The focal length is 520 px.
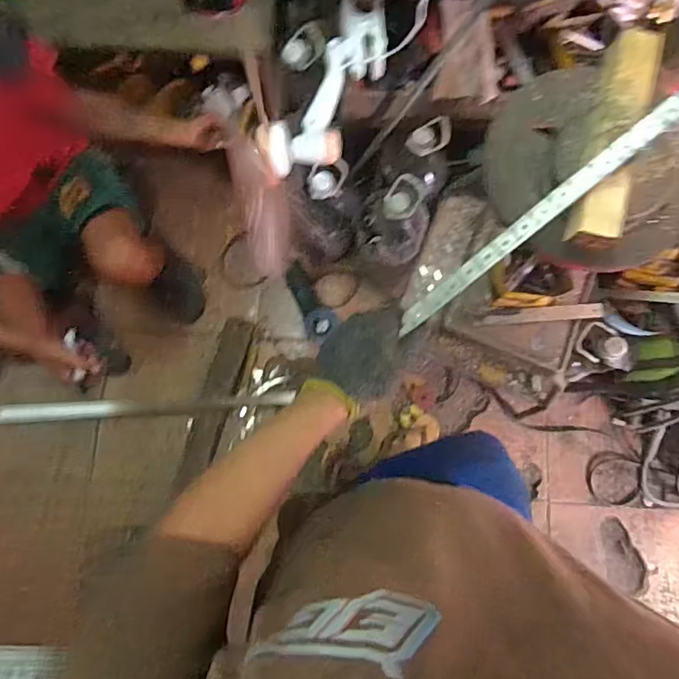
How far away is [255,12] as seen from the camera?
1134mm

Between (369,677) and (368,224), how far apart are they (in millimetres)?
1142

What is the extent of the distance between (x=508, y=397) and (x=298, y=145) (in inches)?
34.03

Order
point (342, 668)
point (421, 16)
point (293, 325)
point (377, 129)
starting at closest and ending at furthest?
point (342, 668) < point (421, 16) < point (377, 129) < point (293, 325)

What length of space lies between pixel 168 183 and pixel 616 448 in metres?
1.34

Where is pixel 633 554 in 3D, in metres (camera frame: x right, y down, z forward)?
(0.739, 0.540, 1.323)

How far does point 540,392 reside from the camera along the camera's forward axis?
115.6 cm

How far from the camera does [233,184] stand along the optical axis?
4.431ft

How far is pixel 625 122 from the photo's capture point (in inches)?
19.02

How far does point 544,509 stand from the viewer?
1343 mm

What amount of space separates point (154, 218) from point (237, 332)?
357 millimetres

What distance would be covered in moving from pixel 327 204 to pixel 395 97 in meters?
0.29

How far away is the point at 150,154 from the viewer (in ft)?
4.12

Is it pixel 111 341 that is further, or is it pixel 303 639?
pixel 111 341

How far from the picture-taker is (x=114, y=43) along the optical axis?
3.683ft

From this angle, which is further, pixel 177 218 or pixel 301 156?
pixel 177 218

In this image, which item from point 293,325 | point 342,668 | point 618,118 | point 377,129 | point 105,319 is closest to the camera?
point 342,668

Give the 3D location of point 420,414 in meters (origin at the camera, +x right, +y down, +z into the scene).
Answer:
(0.210, 0.194, 1.381)

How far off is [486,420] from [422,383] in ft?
0.67

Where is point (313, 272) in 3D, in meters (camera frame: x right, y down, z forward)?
(-0.069, -0.179, 1.373)

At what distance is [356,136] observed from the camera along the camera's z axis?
45.94 inches

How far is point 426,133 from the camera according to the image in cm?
113.3
